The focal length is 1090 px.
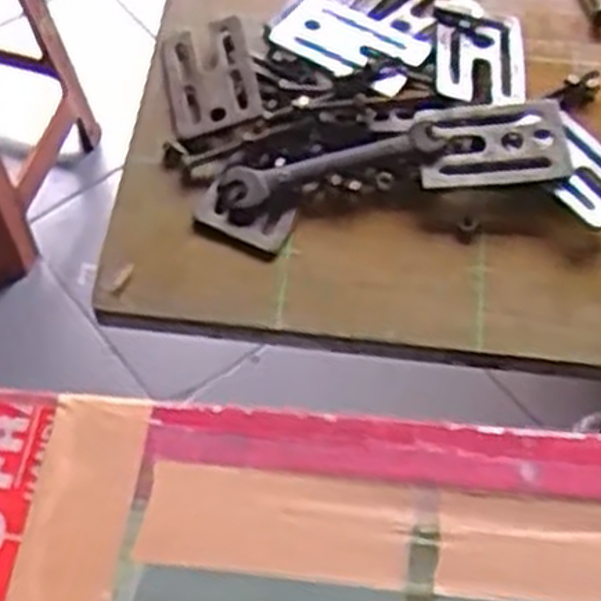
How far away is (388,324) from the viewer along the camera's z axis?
551mm

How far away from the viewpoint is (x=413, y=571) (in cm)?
47.8

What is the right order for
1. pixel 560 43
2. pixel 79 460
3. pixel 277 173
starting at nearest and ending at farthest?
pixel 79 460
pixel 277 173
pixel 560 43

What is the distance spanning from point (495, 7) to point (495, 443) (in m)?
0.296

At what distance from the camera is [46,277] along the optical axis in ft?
5.220

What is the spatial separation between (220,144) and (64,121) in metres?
1.144

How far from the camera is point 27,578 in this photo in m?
0.500

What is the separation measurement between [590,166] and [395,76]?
119mm

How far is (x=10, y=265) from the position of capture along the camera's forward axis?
1.558 metres

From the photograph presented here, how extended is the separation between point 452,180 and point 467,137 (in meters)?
0.026

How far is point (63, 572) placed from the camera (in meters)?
0.497

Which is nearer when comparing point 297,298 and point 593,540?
point 593,540

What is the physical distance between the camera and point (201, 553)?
1.608 feet

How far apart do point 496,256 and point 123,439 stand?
0.694ft

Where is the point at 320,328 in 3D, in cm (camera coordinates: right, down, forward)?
(1.0, 1.4, 55.6)

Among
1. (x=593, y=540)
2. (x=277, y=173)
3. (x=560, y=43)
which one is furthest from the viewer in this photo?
(x=560, y=43)

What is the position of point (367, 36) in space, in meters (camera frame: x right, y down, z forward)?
(0.039, -0.154, 0.632)

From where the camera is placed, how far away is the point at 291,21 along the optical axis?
64.0 cm

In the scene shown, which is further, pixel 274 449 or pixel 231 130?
pixel 231 130

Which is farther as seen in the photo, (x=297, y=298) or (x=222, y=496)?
(x=297, y=298)

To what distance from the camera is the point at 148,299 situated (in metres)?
0.564

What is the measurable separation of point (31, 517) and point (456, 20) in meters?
0.369

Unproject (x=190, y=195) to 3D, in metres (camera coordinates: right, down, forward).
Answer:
(-0.061, -0.058, 0.599)
